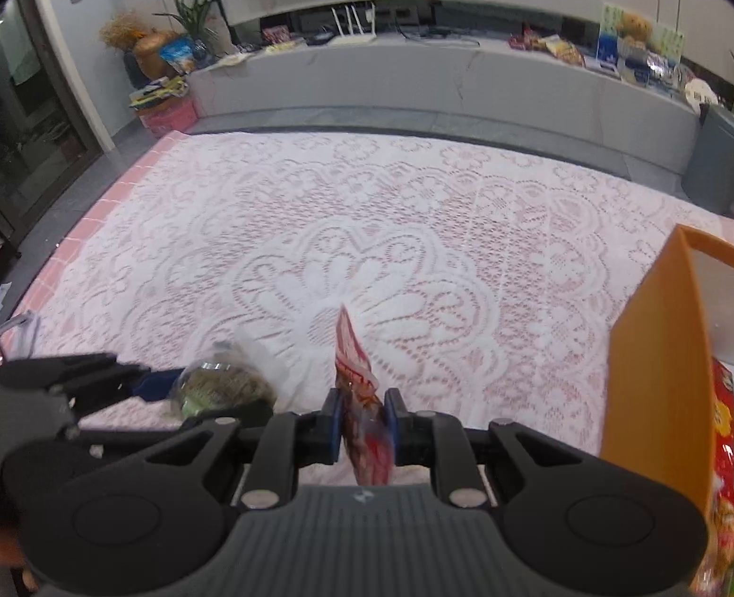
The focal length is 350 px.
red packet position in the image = (364,420)
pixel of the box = (654,373)
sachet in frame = yes
